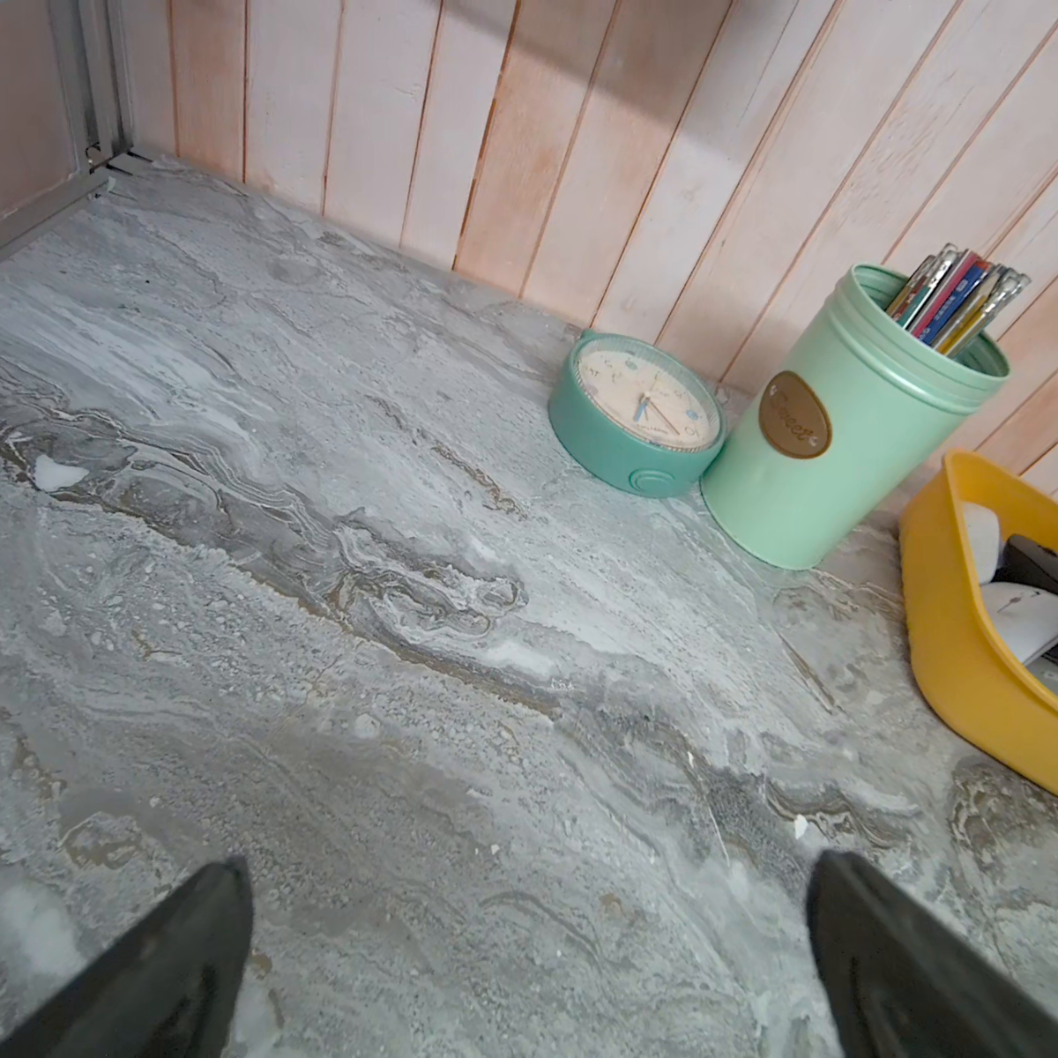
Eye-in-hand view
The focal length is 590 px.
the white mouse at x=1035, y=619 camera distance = 36.7 centimeters
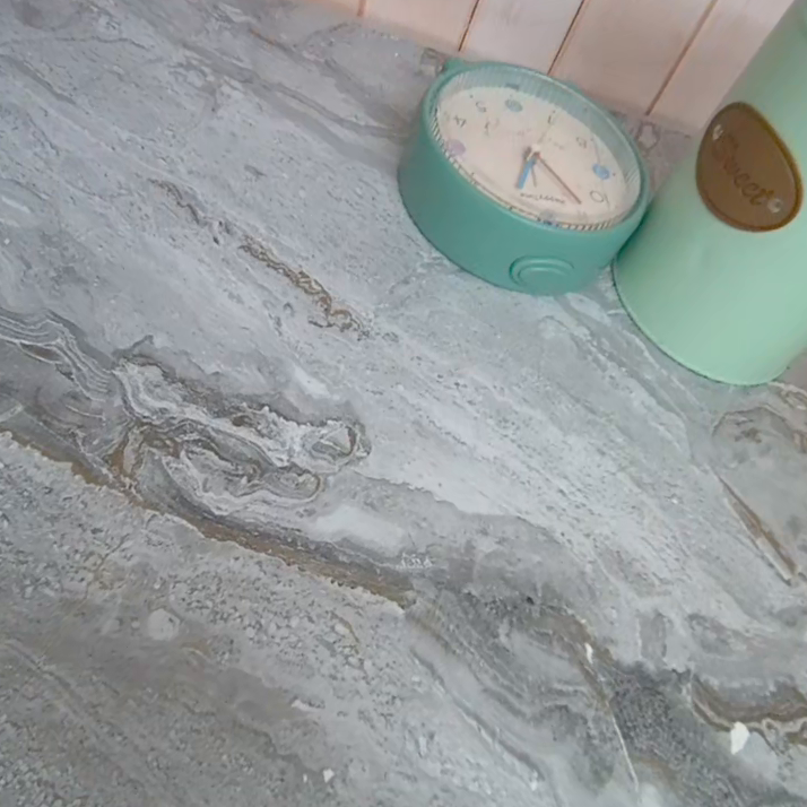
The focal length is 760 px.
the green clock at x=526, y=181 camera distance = 36.4 centimeters
